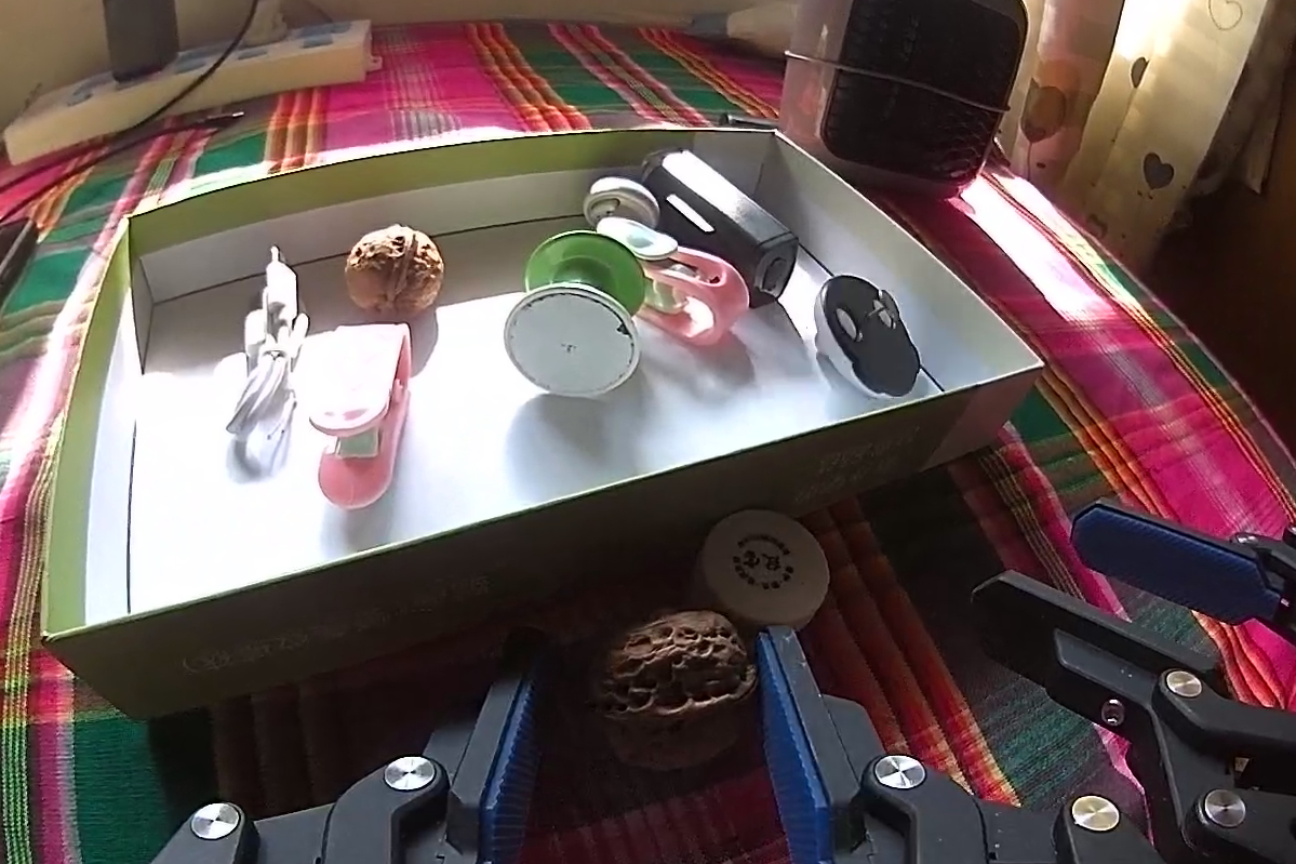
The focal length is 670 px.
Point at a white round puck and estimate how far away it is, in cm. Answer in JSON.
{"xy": [765, 568], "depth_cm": 13.1}
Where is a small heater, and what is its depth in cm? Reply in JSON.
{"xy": [911, 55], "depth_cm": 24.6}
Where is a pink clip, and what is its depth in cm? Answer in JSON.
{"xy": [359, 400], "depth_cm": 12.9}
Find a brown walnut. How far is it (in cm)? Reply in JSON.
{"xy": [675, 693], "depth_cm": 10.8}
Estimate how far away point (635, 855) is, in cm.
10.8
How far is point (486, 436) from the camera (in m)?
0.161
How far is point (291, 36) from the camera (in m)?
0.308
